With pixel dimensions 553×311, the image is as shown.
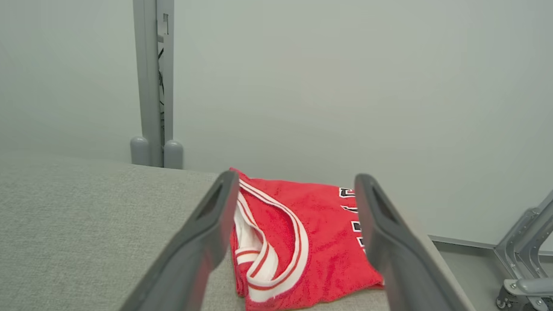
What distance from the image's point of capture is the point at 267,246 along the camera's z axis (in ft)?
0.843

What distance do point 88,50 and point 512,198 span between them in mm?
1060

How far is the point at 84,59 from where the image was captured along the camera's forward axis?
0.572m

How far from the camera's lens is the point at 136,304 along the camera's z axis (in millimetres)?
63

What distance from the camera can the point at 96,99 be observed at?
0.614 m

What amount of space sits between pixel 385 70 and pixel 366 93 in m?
0.058

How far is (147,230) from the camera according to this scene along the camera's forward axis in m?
0.303

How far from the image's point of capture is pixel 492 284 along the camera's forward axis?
0.799 metres

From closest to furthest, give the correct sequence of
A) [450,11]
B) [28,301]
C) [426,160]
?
[28,301] → [450,11] → [426,160]

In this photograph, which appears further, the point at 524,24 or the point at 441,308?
the point at 524,24

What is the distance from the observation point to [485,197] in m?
0.753

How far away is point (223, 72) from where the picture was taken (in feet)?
1.925

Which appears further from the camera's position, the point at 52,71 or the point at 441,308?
the point at 52,71

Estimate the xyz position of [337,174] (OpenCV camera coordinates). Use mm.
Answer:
(149, 46, 714)

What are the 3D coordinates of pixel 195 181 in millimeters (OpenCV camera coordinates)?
(-108, 34, 402)

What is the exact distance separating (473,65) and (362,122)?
0.249m

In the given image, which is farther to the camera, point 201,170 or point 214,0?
point 201,170

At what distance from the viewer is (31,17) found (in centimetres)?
53.2

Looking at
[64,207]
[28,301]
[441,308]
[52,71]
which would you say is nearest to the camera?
[441,308]

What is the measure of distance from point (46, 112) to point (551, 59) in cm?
104.4

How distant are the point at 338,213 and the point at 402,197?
1.604 feet

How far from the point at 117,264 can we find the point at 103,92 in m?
0.454

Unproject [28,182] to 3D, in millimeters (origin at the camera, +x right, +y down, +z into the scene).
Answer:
(-277, 31, 339)
